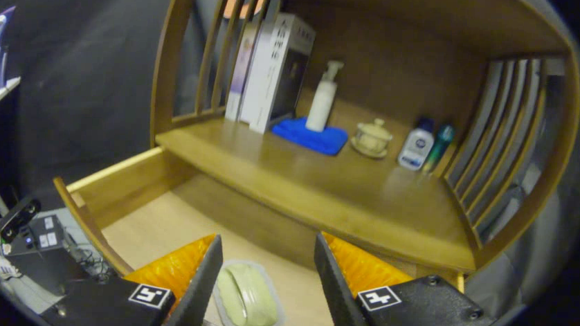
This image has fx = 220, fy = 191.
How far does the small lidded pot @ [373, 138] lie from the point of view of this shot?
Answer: Maybe 17.3 inches.
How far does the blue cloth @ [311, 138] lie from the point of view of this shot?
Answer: Maybe 16.4 inches.
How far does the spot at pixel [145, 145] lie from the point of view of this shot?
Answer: Maybe 42.7 inches.
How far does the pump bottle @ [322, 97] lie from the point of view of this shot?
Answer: Maybe 18.4 inches.
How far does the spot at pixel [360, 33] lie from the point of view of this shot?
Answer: Maybe 16.1 inches.
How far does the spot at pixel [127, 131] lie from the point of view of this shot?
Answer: Maybe 39.1 inches.
